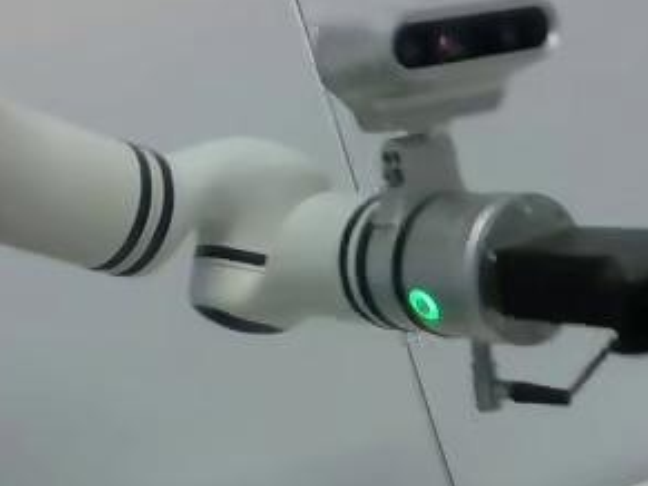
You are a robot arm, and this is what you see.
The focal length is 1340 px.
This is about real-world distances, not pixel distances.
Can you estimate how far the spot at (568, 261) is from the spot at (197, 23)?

421mm

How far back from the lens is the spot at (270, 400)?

839mm

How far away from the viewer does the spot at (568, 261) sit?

463mm

